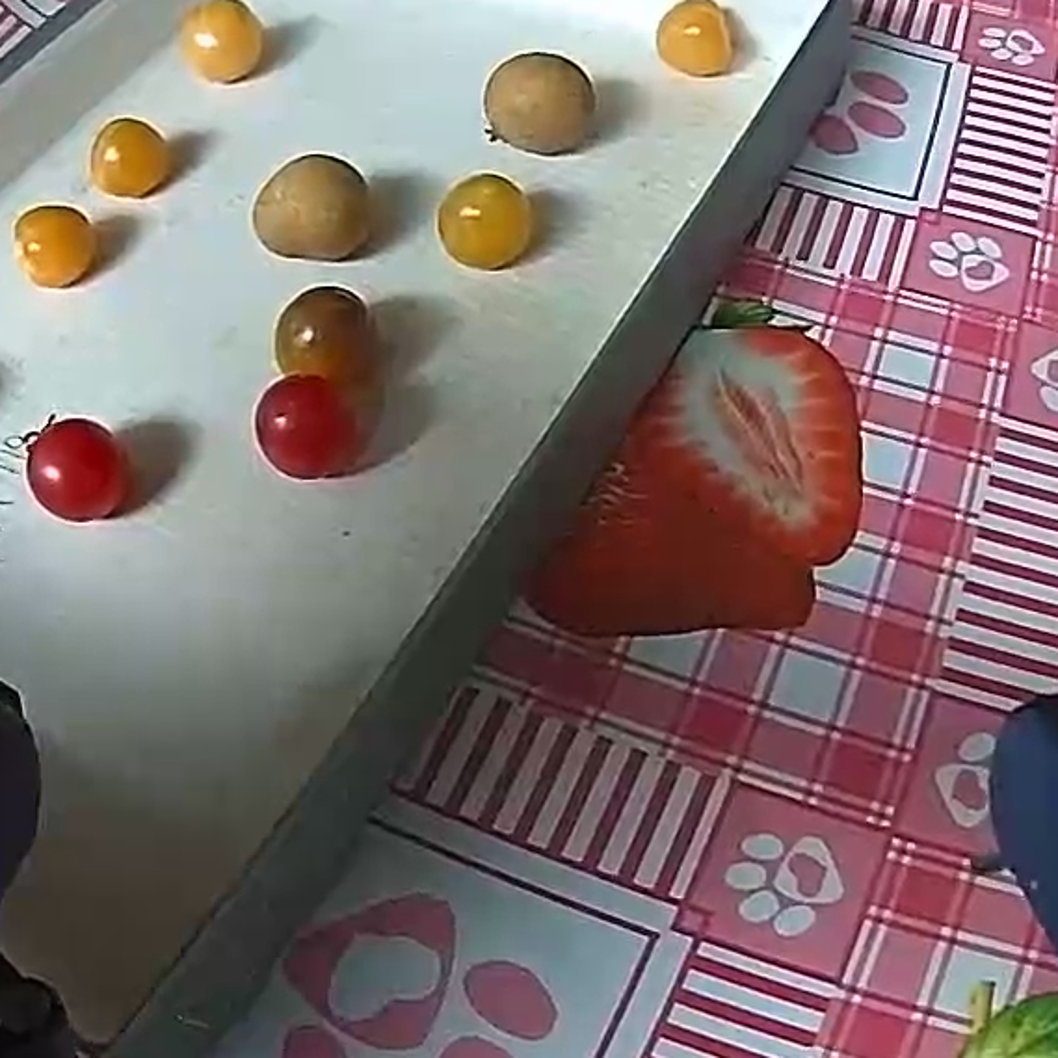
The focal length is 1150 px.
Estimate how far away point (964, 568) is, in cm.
20.8
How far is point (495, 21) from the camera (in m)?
0.331
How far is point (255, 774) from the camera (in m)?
0.198
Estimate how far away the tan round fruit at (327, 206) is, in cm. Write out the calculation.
Actual size ≈ 2.8 cm
Opposite edges: (253, 206), (370, 206)
Apparent size = 370 − 253 = 117 px
Depth = focal length × actual size ÷ apparent size = 1150 × 2.8 ÷ 117 = 27.5 cm
